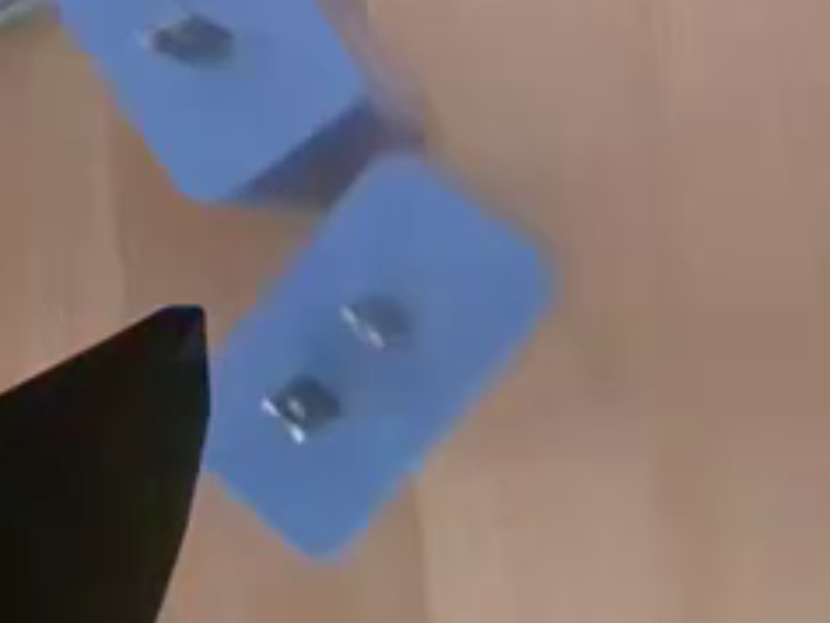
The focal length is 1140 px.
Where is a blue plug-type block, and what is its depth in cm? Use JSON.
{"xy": [379, 337], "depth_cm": 14.0}
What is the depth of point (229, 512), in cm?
19.3
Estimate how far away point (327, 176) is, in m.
0.162
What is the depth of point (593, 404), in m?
0.185
